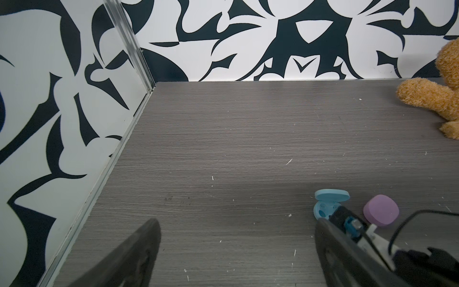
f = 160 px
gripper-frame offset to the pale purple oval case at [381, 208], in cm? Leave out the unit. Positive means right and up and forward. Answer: (+27.2, -15.4, +14.5)
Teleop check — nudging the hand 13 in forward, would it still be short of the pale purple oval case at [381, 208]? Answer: no
